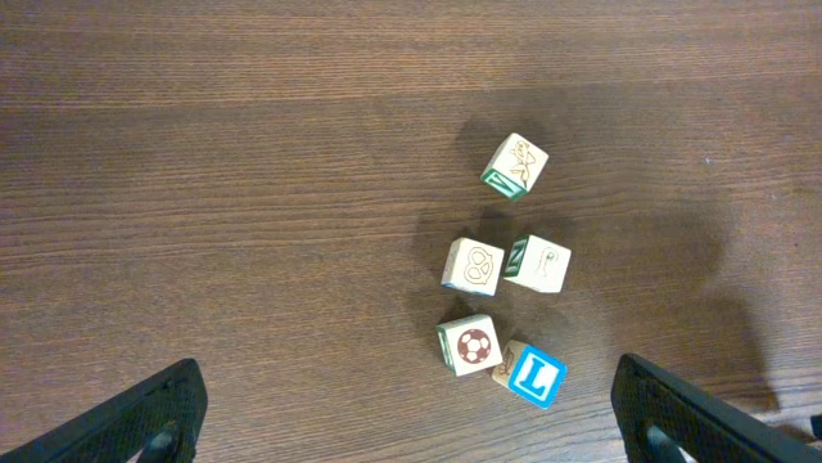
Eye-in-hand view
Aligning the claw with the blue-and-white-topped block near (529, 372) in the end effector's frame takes 73 millimeters to the right and 119 millimeters down.
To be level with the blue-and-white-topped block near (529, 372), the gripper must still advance 123 millimeters.
